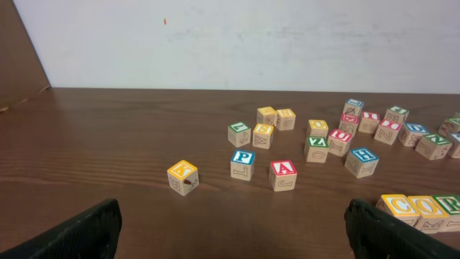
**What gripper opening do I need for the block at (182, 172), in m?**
0.045 m

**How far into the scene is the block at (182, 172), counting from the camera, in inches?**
12.2 in

